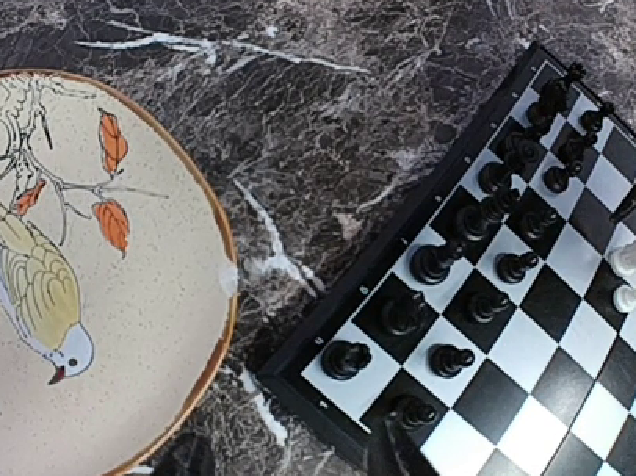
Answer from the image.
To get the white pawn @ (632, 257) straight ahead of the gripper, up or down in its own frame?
Down.
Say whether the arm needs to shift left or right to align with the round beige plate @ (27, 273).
Left.
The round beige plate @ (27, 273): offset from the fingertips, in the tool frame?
117 millimetres left, 47 millimetres down, 120 millimetres forward.
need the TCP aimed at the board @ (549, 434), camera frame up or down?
Down.
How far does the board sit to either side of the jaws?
130 millimetres right.
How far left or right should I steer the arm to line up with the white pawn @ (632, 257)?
194 millimetres right.
